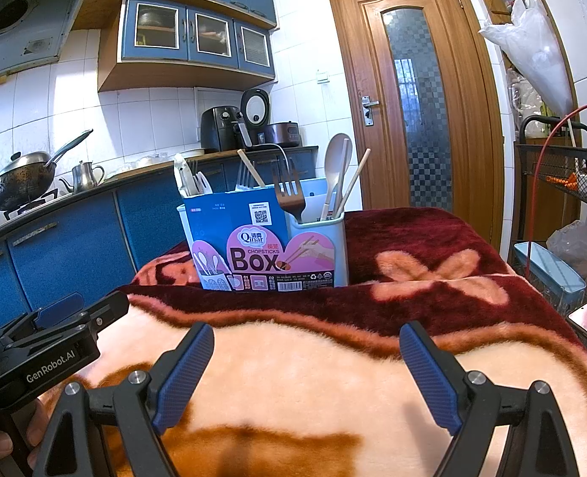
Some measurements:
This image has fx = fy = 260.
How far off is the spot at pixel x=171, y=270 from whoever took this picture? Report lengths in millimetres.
401 mm.
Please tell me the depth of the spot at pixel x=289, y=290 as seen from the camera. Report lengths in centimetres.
27.6 cm.
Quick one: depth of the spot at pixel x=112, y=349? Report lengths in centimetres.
20.4 cm.
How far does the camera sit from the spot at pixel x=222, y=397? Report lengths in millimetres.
147 mm.
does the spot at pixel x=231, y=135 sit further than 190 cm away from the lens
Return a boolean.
False
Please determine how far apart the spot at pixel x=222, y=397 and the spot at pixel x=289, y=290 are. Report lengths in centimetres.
14.5 cm.
